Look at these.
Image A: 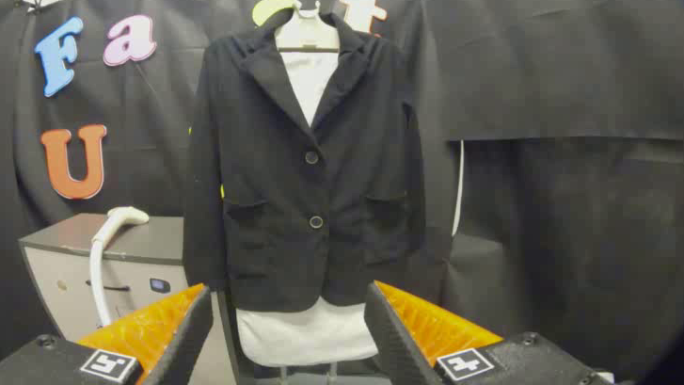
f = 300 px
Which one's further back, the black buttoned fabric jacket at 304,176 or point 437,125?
point 437,125

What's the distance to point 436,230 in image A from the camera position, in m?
approximately 1.101 m

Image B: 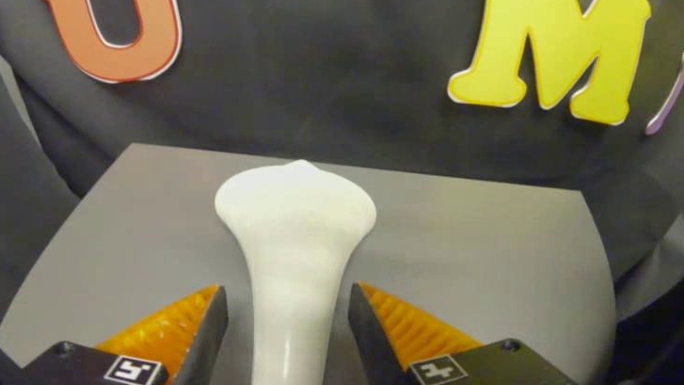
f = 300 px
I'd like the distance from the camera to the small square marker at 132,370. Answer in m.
approximately 0.052 m

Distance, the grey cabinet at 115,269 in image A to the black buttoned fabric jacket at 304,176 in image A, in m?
approximately 0.427 m

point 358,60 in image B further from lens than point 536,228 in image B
yes

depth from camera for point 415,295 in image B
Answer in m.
approximately 0.160 m

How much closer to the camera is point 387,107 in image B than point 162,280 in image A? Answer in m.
0.075 m

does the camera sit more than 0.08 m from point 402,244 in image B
yes

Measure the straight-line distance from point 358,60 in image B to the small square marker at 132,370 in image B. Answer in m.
approximately 0.386 m

